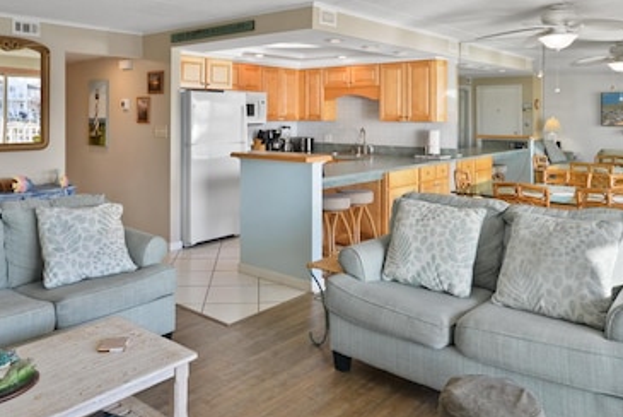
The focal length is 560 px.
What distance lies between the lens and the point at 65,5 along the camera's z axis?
4478 mm

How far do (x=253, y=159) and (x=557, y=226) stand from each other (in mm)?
2874

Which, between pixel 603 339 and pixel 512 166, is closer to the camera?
pixel 603 339

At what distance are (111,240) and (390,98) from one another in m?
4.57

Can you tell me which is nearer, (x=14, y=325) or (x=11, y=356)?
(x=11, y=356)

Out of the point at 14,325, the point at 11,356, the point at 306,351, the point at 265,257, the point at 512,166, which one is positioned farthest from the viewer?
the point at 512,166

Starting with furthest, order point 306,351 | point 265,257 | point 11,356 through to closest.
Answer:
point 265,257 > point 306,351 > point 11,356

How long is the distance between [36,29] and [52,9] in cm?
51

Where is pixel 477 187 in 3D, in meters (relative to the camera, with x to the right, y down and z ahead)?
(1.48, -0.20, 5.14)

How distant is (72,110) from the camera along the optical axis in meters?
7.21

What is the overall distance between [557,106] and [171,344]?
5236 mm

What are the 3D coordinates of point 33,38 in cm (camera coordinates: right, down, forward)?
(-256, -156, 502)

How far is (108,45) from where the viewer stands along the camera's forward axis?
18.5ft

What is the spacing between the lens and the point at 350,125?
7789 millimetres

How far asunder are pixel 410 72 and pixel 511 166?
5.62 ft

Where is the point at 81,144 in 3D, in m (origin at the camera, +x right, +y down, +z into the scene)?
(-2.98, -0.83, 7.12)

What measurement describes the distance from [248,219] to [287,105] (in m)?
3.14

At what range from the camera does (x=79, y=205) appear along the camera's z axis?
11.3 feet

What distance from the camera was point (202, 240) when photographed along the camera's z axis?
624 cm

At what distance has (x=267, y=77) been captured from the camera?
750 cm

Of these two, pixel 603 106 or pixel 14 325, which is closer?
pixel 14 325

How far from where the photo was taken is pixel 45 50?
5.10 m

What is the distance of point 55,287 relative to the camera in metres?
3.05
